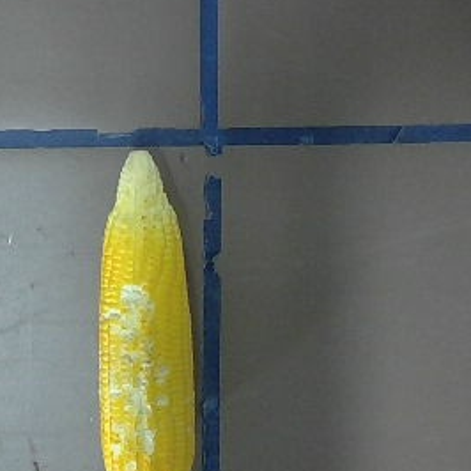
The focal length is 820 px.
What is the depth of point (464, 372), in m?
0.441
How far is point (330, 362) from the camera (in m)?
0.438
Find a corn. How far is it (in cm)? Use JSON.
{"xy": [146, 392], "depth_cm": 40.9}
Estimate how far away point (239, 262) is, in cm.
42.5
